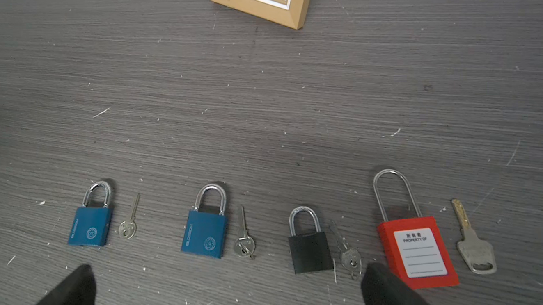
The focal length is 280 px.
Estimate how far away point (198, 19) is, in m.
0.402
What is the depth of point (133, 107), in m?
0.352
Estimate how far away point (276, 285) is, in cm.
23.3
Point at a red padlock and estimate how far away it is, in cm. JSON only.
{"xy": [418, 251], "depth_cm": 20.7}
